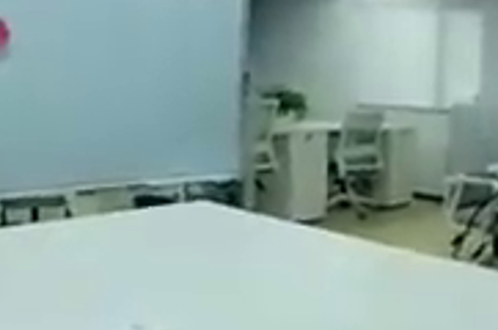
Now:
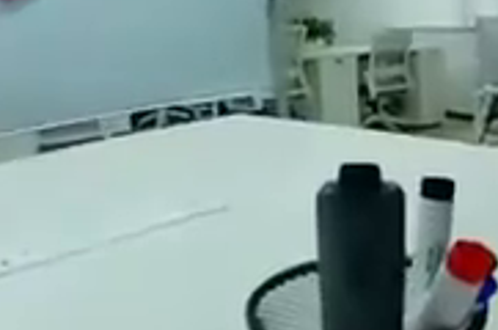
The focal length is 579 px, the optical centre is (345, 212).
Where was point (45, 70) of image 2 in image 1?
[4, 136]
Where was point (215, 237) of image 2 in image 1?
out of view
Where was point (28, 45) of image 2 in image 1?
out of view
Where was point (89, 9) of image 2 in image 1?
[54, 75]
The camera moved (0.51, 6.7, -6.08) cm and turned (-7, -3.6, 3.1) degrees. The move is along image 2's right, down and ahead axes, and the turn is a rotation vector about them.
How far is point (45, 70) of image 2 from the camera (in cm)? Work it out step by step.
In image 1: (4, 136)
Lens distortion: too large to triangulate
Estimated depth ≈ 120.4 cm
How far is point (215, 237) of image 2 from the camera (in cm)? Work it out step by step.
In image 1: out of view, so can't triangulate
Estimated depth ≈ 56.4 cm
